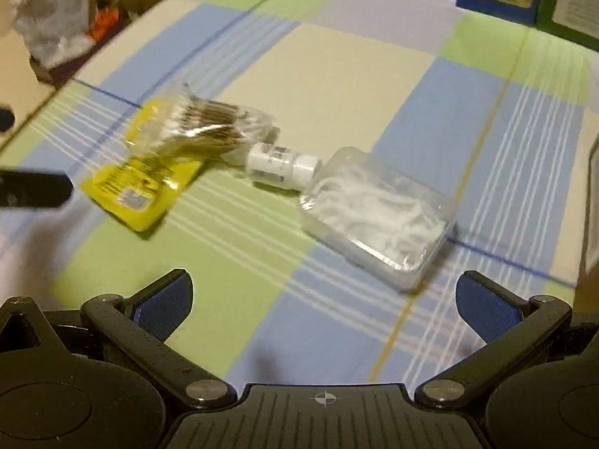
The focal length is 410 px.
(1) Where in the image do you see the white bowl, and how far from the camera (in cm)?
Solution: not in this picture
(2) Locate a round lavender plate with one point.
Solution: not in this picture
